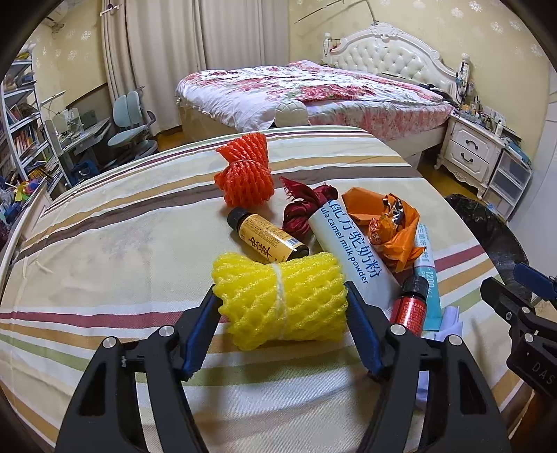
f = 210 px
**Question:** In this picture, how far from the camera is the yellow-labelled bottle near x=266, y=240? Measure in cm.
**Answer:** Close to 14.3 centimetres.

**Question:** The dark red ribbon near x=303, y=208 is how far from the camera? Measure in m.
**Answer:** Estimated at 0.163 metres.

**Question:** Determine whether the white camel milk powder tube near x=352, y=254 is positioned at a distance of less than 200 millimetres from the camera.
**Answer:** Yes.

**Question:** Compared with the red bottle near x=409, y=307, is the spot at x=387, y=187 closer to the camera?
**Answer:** No.

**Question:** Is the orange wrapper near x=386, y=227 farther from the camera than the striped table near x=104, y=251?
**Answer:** No.

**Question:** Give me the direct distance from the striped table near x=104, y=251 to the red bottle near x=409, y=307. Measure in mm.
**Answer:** Approximately 269 millimetres.

